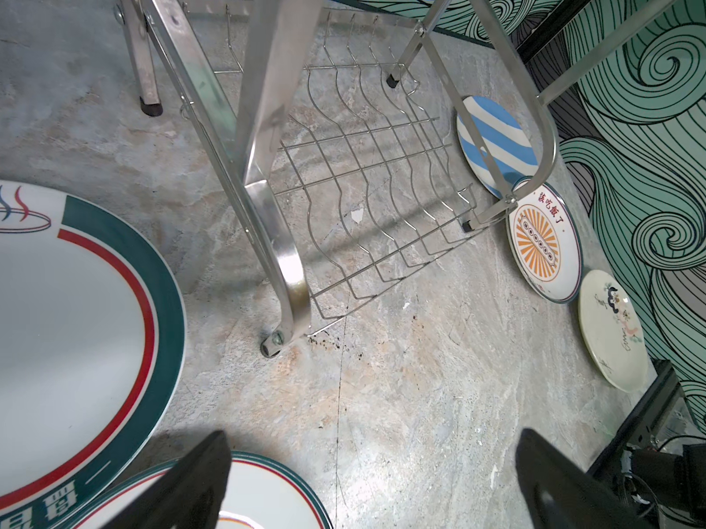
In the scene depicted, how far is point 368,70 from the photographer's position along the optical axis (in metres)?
0.42

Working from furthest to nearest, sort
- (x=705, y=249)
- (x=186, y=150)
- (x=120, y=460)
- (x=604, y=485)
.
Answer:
(x=705, y=249), (x=604, y=485), (x=186, y=150), (x=120, y=460)

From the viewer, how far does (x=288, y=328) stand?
163 millimetres

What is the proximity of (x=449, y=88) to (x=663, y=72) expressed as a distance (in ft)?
1.66

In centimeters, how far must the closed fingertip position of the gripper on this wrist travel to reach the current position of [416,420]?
23.6

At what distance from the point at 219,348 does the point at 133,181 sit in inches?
5.81

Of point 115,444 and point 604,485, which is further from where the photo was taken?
point 604,485

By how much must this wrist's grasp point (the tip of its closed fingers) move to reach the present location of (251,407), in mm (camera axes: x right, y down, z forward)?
(-87, 56, 153)

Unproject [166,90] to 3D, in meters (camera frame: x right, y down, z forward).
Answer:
(-0.172, -0.151, 0.294)

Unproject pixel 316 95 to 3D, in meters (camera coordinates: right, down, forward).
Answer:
(-0.043, -0.192, 0.370)

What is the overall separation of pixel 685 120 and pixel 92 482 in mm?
907

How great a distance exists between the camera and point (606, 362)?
46.2cm

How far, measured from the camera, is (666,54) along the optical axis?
513 mm

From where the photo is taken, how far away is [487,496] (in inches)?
12.13

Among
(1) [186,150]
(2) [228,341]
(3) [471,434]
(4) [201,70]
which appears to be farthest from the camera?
(3) [471,434]

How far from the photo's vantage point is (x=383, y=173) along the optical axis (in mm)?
380

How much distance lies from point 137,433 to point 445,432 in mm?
271

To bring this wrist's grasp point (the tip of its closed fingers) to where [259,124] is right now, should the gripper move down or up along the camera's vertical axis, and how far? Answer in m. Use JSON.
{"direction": "up", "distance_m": 0.099}

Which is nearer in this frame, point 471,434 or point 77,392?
point 77,392

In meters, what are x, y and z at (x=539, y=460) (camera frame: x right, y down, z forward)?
(0.051, 0.050, 0.077)

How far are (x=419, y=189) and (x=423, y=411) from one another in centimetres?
25.8

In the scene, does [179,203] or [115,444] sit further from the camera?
[179,203]

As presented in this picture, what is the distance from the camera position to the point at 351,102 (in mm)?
393

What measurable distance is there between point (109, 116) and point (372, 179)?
0.25 m

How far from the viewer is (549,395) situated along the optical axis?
1.288 ft

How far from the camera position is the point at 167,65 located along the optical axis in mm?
154

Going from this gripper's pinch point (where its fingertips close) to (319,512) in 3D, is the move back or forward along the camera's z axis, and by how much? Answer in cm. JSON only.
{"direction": "forward", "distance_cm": 13.2}
